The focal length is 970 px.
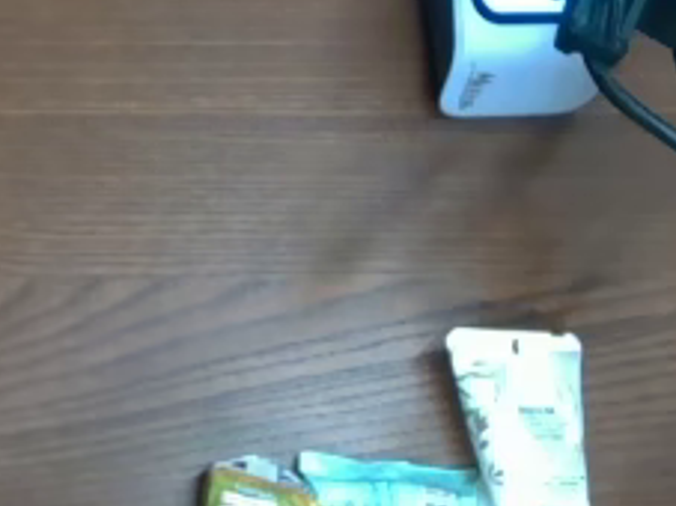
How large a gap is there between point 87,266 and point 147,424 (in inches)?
3.35

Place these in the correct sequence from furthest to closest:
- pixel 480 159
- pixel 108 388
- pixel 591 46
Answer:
pixel 480 159
pixel 108 388
pixel 591 46

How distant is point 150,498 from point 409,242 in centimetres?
18.5

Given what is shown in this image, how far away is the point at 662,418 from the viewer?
19.97 inches

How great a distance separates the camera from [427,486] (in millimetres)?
455

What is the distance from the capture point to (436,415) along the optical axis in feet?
1.600

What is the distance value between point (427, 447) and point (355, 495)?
0.052 metres

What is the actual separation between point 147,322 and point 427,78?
207 mm

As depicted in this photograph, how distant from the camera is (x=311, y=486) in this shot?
0.450 meters

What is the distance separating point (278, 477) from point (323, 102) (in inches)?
8.11

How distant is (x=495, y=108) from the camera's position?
532mm

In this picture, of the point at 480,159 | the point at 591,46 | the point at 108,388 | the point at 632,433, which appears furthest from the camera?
the point at 480,159

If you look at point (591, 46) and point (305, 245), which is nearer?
point (591, 46)

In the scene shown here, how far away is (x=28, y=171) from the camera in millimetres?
491

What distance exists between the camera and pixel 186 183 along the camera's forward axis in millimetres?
503

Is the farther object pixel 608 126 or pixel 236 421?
pixel 608 126

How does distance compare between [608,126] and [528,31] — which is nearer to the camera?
[528,31]

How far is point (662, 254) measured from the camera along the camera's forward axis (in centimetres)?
53.6

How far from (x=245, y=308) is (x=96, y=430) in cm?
9.4

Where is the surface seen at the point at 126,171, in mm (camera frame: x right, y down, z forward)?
(-111, -43, 500)

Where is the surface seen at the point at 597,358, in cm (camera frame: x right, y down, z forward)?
(13.4, 5.5, 51.1)

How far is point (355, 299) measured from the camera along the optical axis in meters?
0.499

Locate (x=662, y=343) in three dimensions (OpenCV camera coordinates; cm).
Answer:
(17.1, 4.8, 52.0)
